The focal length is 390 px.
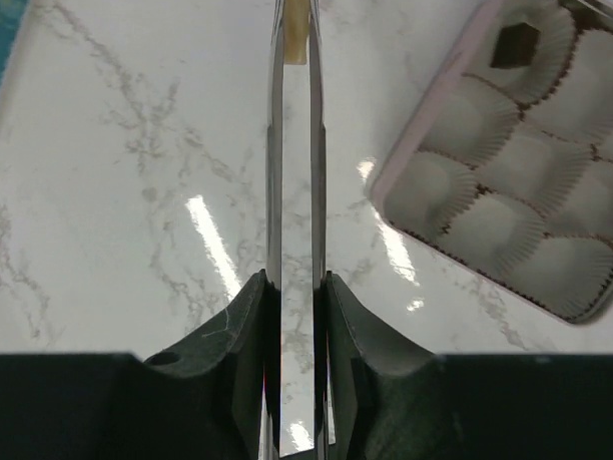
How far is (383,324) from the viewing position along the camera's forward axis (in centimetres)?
9.6

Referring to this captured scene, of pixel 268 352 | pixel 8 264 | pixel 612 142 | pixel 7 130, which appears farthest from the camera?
pixel 8 264

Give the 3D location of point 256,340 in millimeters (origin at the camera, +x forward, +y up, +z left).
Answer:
(102, -29, 13)

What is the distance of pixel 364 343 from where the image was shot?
0.08 m

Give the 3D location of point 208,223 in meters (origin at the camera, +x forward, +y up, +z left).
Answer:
(0.333, 0.005, 0.083)

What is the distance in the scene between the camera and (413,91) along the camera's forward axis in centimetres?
30.1

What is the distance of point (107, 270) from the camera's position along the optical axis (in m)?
0.35

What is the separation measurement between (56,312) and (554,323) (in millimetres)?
447

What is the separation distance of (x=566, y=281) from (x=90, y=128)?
15.88 inches

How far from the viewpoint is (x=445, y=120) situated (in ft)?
0.96

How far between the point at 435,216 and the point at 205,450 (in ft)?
0.88

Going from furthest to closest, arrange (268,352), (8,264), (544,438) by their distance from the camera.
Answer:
(8,264) → (268,352) → (544,438)

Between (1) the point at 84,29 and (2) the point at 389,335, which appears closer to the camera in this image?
(2) the point at 389,335

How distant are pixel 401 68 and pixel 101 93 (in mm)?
239

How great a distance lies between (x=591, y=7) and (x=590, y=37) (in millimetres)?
19

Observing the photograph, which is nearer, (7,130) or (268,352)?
(268,352)

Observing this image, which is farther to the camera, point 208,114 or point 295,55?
point 208,114

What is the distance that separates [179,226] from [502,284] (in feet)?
0.86

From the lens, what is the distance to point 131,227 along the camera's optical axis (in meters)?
0.34

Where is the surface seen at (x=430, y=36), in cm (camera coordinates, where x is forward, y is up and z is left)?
(29.2, 14.5, -9.3)

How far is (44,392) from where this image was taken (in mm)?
32

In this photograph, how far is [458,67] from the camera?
0.25 metres

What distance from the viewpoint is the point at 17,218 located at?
1.115 ft
